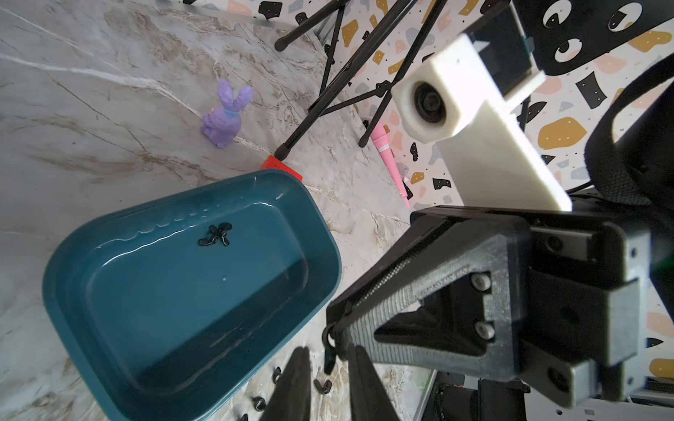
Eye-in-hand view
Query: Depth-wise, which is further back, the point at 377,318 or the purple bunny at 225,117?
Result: The purple bunny at 225,117
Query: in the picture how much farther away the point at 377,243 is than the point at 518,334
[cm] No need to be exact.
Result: 38 centimetres
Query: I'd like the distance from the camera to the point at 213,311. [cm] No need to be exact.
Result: 25 centimetres
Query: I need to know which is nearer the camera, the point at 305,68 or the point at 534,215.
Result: The point at 534,215
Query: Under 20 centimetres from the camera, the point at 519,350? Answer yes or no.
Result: Yes
